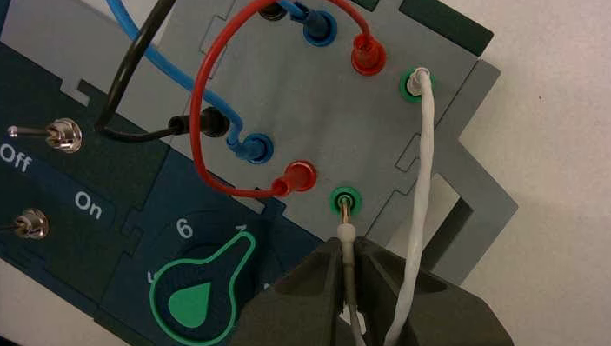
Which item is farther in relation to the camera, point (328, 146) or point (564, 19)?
point (564, 19)

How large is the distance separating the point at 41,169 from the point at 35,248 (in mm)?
45

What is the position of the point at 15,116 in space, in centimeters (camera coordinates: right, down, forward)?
(-14.6, -2.8, 19.4)

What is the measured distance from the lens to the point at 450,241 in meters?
0.157

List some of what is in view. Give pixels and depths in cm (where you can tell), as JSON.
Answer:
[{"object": "white wire", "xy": [420, 196]}, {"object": "green socket", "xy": [356, 201], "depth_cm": 16.1}]

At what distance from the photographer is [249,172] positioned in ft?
0.559

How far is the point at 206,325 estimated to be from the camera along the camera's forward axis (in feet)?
0.538

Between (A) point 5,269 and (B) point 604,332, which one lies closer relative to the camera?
(B) point 604,332

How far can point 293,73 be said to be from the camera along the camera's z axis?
159 mm

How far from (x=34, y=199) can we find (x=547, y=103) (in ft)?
0.966

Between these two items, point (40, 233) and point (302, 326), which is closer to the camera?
point (302, 326)

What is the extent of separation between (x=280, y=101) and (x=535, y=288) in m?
0.209

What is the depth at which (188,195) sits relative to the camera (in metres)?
0.179

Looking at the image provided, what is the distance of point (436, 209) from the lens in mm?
237

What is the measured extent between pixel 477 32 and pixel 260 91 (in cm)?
9.1

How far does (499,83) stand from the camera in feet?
0.724

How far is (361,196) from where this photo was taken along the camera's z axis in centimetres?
16.1

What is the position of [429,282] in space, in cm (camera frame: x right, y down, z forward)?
(3.1, 2.8, 9.0)
